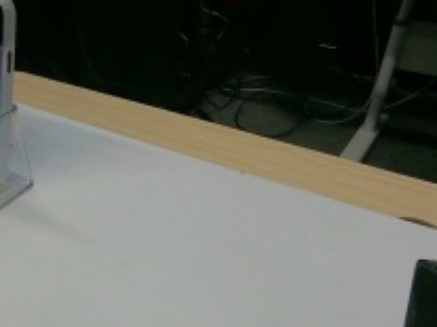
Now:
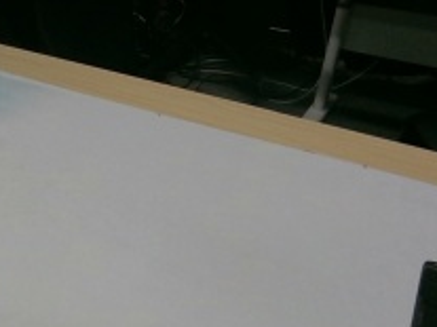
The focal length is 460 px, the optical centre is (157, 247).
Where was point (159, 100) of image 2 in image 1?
[235, 149]
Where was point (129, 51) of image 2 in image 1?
[171, 71]
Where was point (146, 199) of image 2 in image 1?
[243, 287]
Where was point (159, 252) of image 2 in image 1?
out of view
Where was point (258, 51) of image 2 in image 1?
[305, 70]
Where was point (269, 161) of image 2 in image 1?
[383, 238]
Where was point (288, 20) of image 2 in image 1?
[336, 37]
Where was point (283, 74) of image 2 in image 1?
[330, 93]
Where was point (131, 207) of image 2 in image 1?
[228, 299]
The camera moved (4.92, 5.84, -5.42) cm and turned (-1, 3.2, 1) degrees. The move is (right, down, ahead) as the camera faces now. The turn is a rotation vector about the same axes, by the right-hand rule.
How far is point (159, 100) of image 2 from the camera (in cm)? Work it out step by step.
In image 1: (235, 149)
Lens distortion: small
Without the rotation = (235, 149) rotated by (1, -3.2, -1) degrees = (207, 140)
Shift in x = 207 - 159 = 48 px
Pixels from centre = 207 - 157 = 50 px
Depth = (focal length · move right - pixels from centre · move ahead) / shift = (460 · 4.92 - 50 · (-5.42)) / 48 = (2263.2 - (-271)) / 48 = 2534.2 / 48 = 52.8 cm
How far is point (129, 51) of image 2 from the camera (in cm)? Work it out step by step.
In image 1: (171, 71)
Lens distortion: small
Without the rotation = (171, 71) rotated by (1, -3.2, -1) degrees = (142, 62)
Shift in x = 142 - 129 = 13 px
Pixels from centre = 142 - 157 = -15 px
Depth = (focal length · move right - pixels from centre · move ahead) / shift = (460 · 4.92 - (-15) · (-5.42)) / 13 = (2263.2 - 81.3) / 13 = 2181.9 / 13 = 167.8 cm
